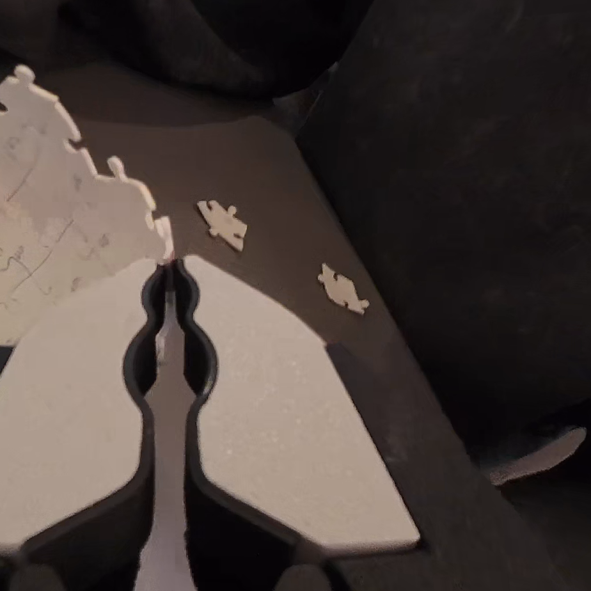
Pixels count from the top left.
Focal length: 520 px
nearer item, the surface at [455, 97] vs the surface at [103, 433] = The surface at [103, 433].
viewer distance to the dark tabletop located at [227, 165] = 36.7 centimeters.
foreground pick, the surface at [540, 318] vs the surface at [105, 133] = The surface at [105, 133].
the surface at [180, 78] distance from lens = 36.4 centimeters.
measured depth of the surface at [339, 297] = 36.3 centimeters.
the surface at [515, 491] z distance from camera = 34.3 centimeters.
real distance the surface at [103, 433] to the dark tabletop located at [227, 165] = 31.7 centimeters.
